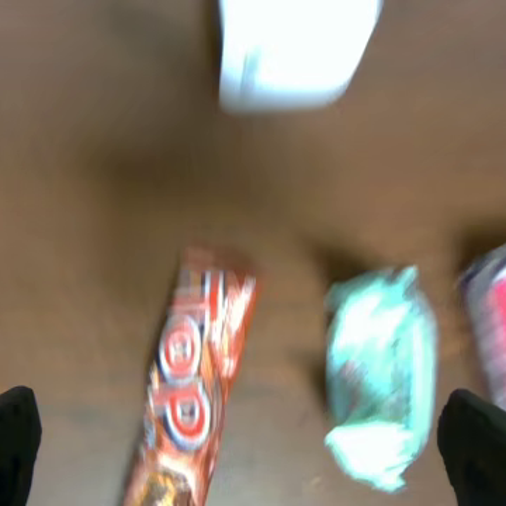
Question: For someone facing the camera, would it be right to tell them the teal packet @ (381, 352) is on their left compared to the red candy bar?
Answer: Yes.

Question: If an object at the centre and the teal packet @ (381, 352) were listed from right to left, would the teal packet @ (381, 352) be listed before or after the centre object?
Answer: Before.

